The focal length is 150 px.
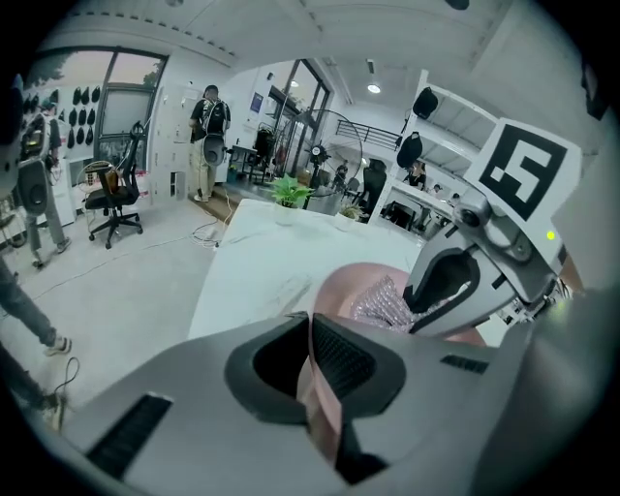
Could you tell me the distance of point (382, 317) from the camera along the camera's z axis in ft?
0.415

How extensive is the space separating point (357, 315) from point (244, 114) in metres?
4.033

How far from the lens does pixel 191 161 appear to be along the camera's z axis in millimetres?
1848

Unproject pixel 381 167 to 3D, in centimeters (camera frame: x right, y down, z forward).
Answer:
(109.2, -117.2, 192.6)

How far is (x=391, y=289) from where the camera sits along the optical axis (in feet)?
0.422

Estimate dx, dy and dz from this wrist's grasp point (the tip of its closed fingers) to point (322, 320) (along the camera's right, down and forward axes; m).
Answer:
(0.001, 0.001, -0.013)

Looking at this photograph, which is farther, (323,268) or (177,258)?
(177,258)

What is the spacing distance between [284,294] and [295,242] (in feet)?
0.426

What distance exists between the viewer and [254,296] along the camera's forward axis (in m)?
0.142

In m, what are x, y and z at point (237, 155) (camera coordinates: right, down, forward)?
(-1.608, -2.007, 2.794)

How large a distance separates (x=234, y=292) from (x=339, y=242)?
0.250 metres

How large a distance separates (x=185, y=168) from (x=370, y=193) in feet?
10.135

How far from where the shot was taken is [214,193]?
7.338 ft

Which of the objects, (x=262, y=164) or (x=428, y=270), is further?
(x=262, y=164)

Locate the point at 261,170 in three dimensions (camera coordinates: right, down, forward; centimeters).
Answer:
(-127.6, -197.6, 351.9)

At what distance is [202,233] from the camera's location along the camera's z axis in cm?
145.5

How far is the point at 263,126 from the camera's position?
3.063 metres

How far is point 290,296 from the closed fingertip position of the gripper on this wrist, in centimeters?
5.6

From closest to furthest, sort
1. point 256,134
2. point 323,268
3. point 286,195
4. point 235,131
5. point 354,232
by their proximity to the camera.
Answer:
1. point 323,268
2. point 286,195
3. point 354,232
4. point 235,131
5. point 256,134

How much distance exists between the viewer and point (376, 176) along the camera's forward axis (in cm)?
202.9

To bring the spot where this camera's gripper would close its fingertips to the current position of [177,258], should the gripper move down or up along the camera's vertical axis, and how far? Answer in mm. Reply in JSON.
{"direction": "down", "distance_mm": 72}

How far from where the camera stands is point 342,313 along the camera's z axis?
15.5 cm

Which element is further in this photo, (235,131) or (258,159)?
(258,159)

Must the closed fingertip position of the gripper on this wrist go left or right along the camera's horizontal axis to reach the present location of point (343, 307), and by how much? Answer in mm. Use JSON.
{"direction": "right", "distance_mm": 32}

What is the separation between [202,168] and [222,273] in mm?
2523

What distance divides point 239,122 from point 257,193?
175.4 centimetres

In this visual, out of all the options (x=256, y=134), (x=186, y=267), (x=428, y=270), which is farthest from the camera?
(x=256, y=134)
